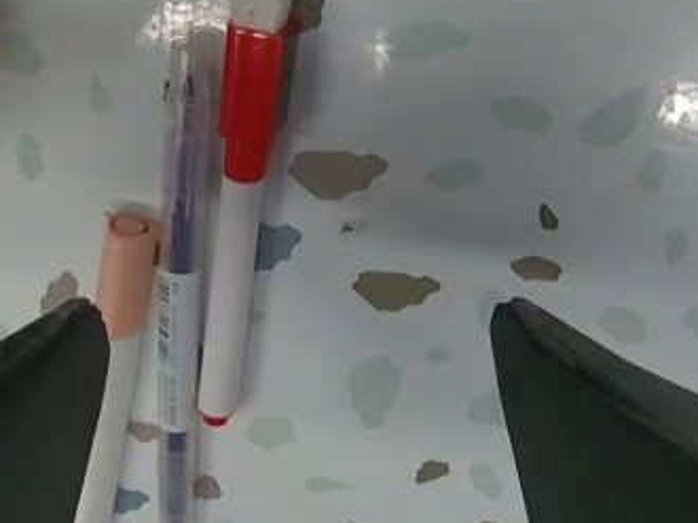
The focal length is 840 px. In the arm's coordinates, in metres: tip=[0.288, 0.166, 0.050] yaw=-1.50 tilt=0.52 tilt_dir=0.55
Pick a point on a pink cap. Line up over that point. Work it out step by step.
Pink cap: pixel (130, 236)
Going straight down, the gripper lands at: (344, 229)
Error right in the image ~ -0.048 m
Error up in the image ~ -0.005 m
Image right, in the arm's axes = (cos(yaw), sin(yaw)) = (cos(-1.50), sin(-1.50)) = (0.071, -0.997)
Image up, in the arm's axes = (-sin(yaw), cos(yaw)) = (0.997, 0.071)
Move = error right * image right + error up * image up = -0.048 * (0.071, -0.997) + (-0.005) * (0.997, 0.071) = (-0.008, 0.048) m
Target = tip + move = (0.288, 0.166) + (-0.008, 0.048) = (0.280, 0.214) m
Distance to move = sqrt((-0.008)**2 + 0.048**2) = 0.049 m
Lined up already (within 0.02 m)? 0.049 >= 0.02, so no
